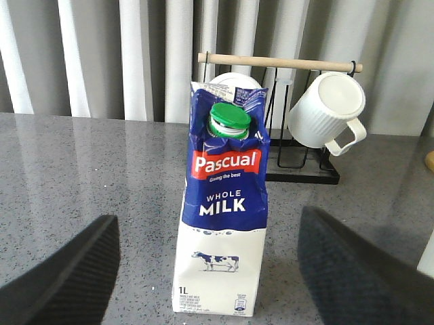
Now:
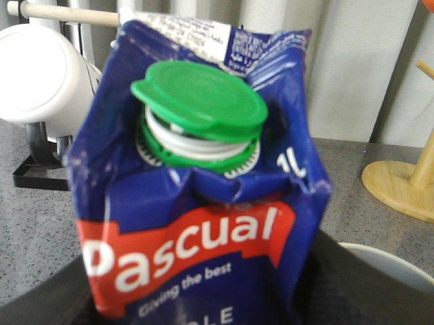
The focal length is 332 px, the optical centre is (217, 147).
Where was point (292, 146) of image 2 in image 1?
moved
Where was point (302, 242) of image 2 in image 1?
on the gripper
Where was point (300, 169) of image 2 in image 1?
moved
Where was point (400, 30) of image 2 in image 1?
out of view
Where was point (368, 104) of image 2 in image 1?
[420, 107]
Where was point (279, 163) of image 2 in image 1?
moved
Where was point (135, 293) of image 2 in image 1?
moved
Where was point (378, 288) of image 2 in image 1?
on the gripper
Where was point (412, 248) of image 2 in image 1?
out of view
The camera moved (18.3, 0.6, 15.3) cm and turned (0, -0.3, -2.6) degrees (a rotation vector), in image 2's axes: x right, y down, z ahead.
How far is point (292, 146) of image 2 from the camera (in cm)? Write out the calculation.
Same point in image 1: it moved, so can't triangulate
Depth by eye ≈ 7.3 cm
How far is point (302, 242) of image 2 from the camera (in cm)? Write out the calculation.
Same point in image 1: it moves with the camera, so can't triangulate
Depth by eye ≈ 7.2 cm
